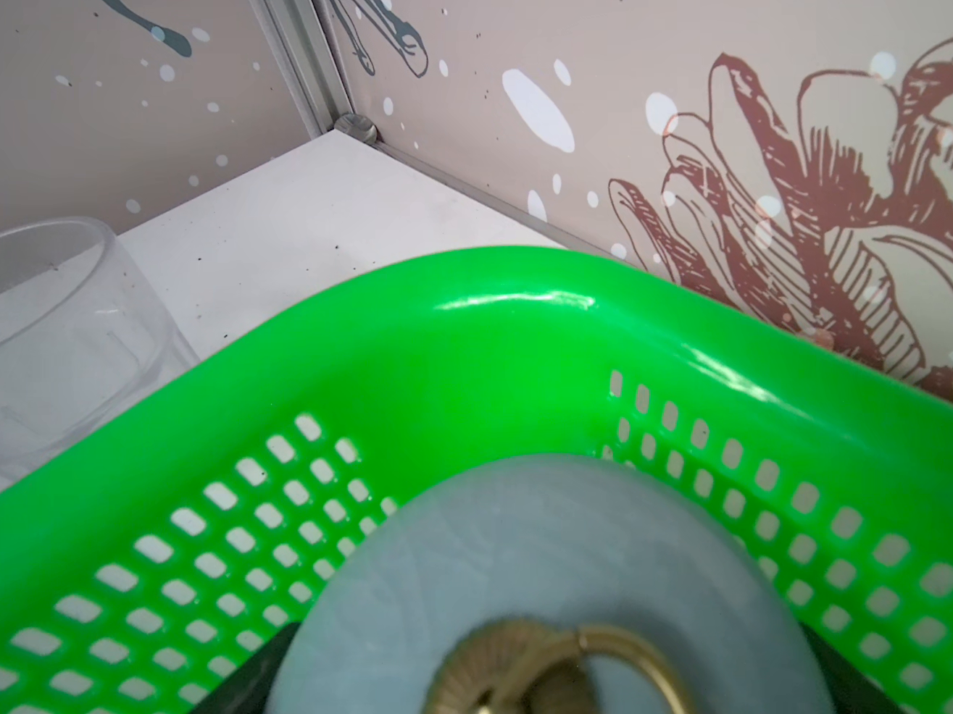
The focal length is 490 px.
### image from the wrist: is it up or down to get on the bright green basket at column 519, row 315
up

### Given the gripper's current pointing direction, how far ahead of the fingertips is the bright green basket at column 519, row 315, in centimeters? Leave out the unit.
4.3

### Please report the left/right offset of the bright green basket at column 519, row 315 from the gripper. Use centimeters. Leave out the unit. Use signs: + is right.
-0.5

